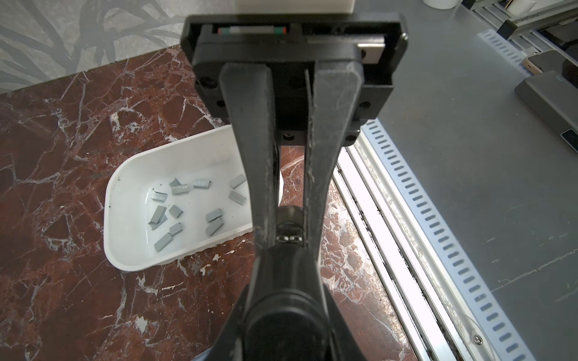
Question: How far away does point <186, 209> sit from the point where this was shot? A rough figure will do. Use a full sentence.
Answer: The camera sees point <186, 209> at a depth of 34 centimetres.

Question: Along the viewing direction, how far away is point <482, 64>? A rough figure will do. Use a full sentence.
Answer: Point <482, 64> appears at a camera distance of 44 centimetres.

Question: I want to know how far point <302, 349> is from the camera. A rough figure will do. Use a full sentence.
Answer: Relative to the camera, point <302, 349> sits at a depth of 6 centimetres.

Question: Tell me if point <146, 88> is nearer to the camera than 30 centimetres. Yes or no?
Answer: no

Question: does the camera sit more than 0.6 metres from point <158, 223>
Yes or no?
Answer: no

